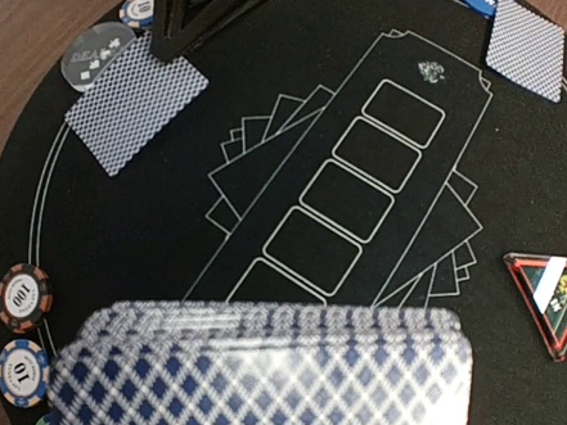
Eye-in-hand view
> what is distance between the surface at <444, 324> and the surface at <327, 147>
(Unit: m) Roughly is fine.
It comes to 0.20 m.
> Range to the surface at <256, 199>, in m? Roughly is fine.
It's roughly 0.24 m from the lens.
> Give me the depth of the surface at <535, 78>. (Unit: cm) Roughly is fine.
Close to 27 cm.
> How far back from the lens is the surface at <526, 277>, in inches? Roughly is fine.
Roughly 9 in.
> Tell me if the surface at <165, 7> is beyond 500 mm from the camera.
No
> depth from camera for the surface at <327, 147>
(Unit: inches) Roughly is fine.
The surface at <327, 147> sits about 10 in away.
